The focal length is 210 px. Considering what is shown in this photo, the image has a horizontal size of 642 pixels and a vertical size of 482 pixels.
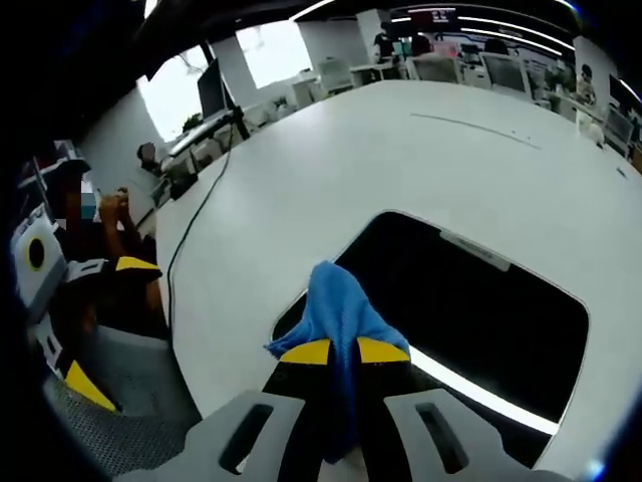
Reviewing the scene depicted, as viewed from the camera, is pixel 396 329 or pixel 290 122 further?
pixel 290 122

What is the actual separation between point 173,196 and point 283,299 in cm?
50.5

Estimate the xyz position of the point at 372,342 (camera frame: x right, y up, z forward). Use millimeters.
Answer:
(20, -49, 100)

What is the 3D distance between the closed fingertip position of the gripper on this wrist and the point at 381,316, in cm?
2.3

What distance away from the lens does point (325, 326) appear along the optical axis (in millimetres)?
113

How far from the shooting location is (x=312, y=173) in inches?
11.38

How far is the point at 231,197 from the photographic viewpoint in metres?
0.32

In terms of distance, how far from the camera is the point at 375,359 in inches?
3.31

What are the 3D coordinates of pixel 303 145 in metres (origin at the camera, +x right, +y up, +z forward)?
(-0.059, 0.198, 0.380)

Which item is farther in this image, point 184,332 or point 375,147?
point 375,147

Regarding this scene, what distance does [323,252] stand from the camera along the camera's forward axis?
18.8 cm

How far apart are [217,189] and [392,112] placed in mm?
417

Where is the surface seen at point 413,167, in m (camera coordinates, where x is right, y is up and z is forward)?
(0.100, 0.099, 0.240)

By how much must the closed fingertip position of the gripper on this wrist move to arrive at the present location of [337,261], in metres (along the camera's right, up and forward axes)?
(-0.008, 0.043, 0.044)

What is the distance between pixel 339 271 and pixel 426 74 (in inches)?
80.22

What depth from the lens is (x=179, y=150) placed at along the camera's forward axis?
0.52m

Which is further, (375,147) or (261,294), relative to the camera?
(375,147)

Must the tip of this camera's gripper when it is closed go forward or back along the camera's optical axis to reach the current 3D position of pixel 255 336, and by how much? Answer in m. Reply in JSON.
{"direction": "forward", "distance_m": 0.023}

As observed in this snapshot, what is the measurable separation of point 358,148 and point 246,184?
197 millimetres

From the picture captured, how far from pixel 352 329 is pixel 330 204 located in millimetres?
153

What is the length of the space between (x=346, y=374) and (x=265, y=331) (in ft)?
0.27

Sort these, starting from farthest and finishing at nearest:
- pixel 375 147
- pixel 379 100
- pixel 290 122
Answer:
1. pixel 290 122
2. pixel 379 100
3. pixel 375 147

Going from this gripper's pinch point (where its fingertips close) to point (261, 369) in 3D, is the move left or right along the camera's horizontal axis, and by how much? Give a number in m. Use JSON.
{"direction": "left", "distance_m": 0.064}

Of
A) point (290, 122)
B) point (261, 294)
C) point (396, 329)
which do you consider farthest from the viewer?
point (290, 122)

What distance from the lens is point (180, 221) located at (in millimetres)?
339

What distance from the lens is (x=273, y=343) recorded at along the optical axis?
12.1 centimetres

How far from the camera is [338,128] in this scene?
1.319 feet
